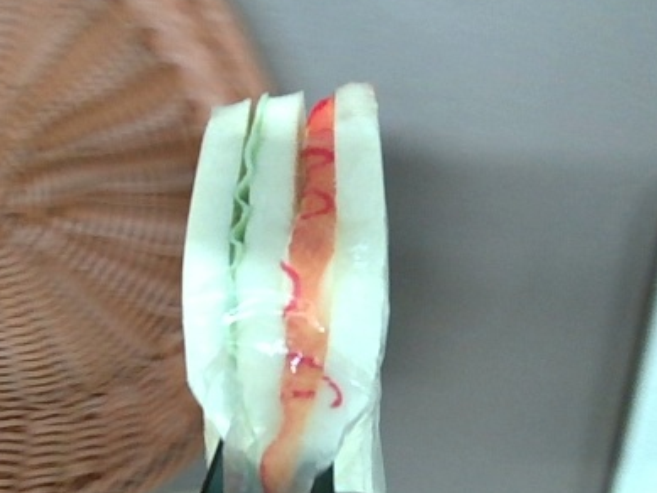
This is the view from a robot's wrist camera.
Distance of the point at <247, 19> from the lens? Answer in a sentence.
I'd say 27.9cm.
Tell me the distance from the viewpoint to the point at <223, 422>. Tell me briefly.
Roughly 13.8cm.
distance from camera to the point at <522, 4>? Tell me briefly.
27.3cm, roughly.
